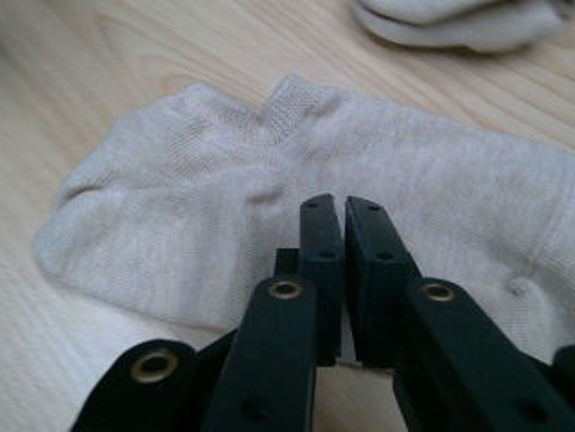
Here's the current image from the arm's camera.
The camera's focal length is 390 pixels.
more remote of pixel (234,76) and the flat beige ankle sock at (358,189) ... Pixel (234,76)
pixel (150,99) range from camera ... 142 mm
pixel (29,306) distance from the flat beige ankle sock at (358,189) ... 96 mm
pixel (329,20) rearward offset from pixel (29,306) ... 46 mm
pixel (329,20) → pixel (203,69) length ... 55 mm
